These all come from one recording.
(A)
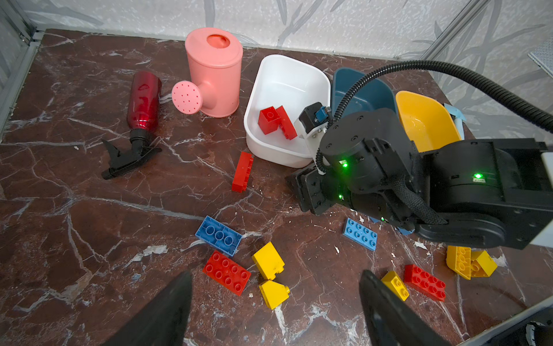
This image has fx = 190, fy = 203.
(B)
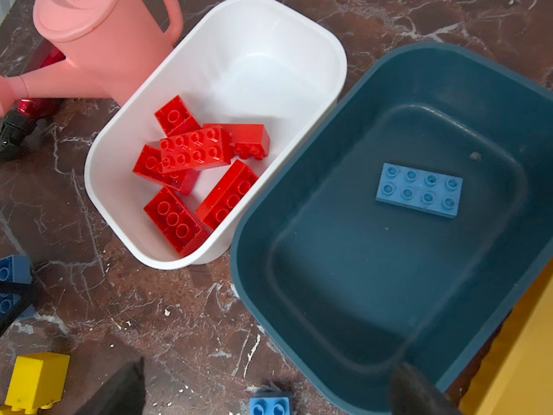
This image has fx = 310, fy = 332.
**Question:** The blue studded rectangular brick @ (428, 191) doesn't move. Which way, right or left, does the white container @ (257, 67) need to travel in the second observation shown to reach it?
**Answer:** right

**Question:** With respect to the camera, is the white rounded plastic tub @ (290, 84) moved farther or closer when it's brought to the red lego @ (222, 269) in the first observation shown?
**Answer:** closer

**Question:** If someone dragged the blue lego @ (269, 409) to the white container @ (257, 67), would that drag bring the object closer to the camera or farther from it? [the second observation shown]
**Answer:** farther

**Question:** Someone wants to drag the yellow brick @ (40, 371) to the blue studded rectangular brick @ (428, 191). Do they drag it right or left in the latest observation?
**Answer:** right

